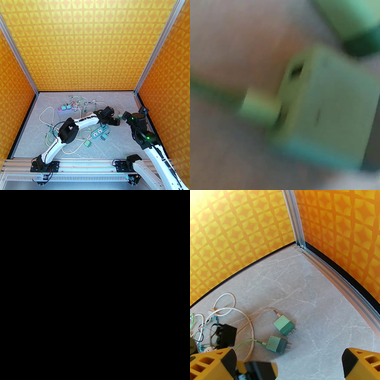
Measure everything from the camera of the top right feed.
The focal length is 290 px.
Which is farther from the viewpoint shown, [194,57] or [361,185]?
[361,185]

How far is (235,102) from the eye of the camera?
100 mm

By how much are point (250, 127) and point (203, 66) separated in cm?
3.1

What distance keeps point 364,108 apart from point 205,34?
2.75 inches

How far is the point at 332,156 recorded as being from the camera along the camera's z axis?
103 millimetres

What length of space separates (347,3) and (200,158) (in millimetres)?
88

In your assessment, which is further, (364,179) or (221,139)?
(364,179)

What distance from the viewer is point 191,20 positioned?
4.41 inches

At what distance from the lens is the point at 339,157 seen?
0.341 feet

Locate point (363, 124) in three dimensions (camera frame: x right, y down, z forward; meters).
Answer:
(0.030, 0.011, 0.109)

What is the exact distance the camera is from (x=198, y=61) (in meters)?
0.112

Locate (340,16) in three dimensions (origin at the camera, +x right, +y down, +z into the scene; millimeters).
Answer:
(24, -36, 129)

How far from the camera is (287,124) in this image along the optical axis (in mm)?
100

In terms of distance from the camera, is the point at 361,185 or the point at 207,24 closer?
the point at 207,24

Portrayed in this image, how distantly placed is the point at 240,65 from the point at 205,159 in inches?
1.57

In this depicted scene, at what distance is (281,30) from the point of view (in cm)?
12.9

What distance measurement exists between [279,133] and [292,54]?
4.3 cm

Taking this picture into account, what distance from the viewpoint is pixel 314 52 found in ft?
0.352

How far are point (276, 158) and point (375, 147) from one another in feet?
0.135

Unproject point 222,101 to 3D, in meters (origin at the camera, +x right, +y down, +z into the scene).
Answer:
(-0.022, 0.002, 0.101)

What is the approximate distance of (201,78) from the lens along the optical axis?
0.367 feet
